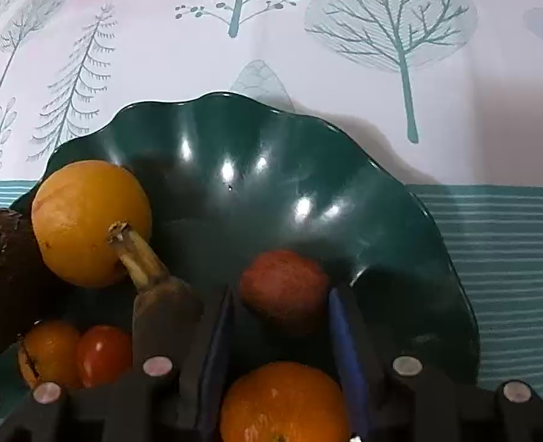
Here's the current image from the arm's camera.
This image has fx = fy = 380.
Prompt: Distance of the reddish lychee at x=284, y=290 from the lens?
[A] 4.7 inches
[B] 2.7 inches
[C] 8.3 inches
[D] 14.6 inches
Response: [A] 4.7 inches

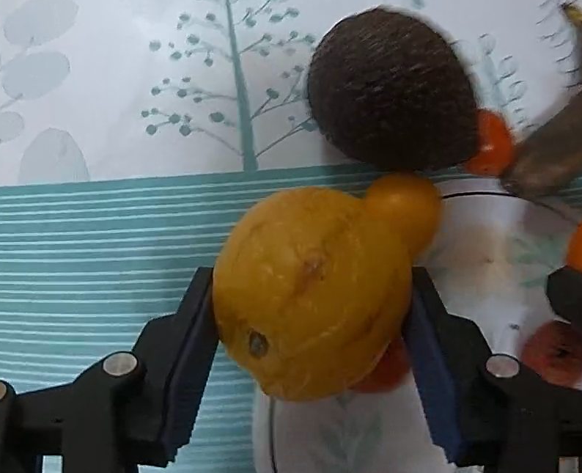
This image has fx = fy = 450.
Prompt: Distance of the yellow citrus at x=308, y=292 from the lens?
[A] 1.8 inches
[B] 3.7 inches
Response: [B] 3.7 inches

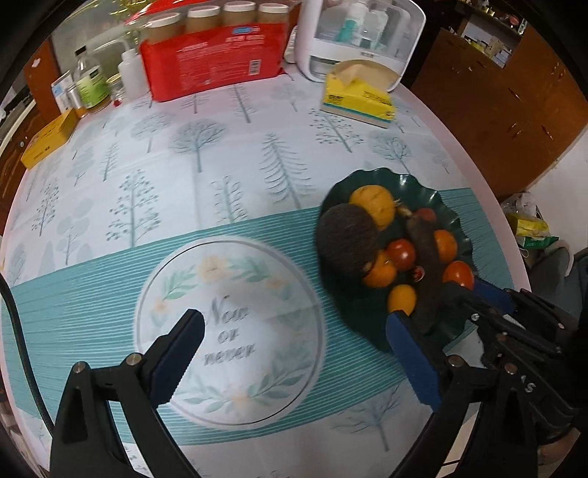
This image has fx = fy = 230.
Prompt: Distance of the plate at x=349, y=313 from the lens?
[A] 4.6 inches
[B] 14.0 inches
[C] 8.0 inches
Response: [C] 8.0 inches

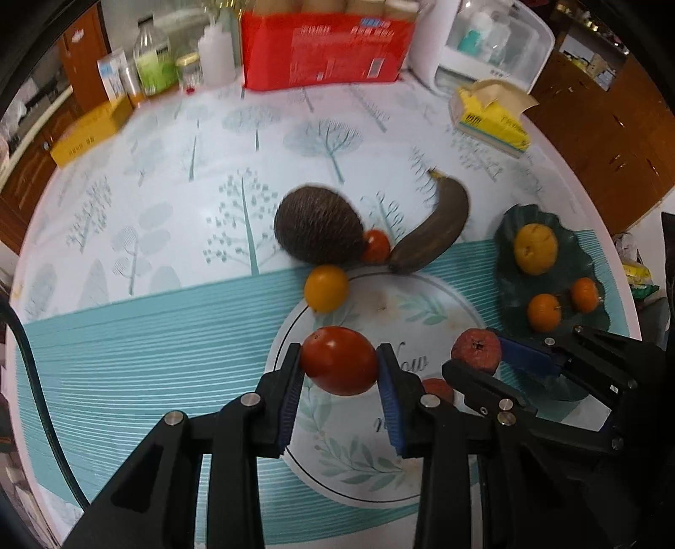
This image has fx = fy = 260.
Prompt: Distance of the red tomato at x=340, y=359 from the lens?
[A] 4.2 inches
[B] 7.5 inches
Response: [A] 4.2 inches

